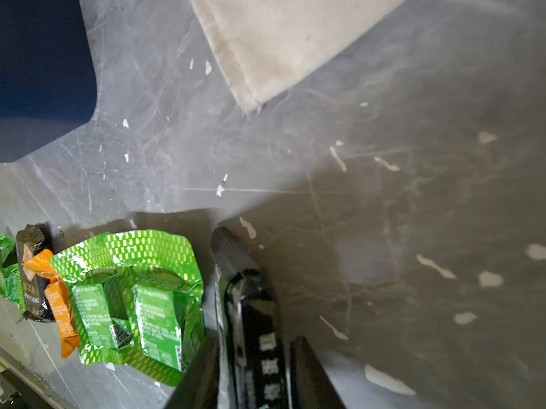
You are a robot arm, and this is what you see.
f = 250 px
Shove the black packet at [31, 238] toward the long green packet at [146, 260]: does it go left or right in this picture?
right
If the black packet at [31, 238]'s image x-coordinate (increasing rightward) were mistakenly reported using the long green packet at [146, 260]'s, would the value be too large or too small?
too large
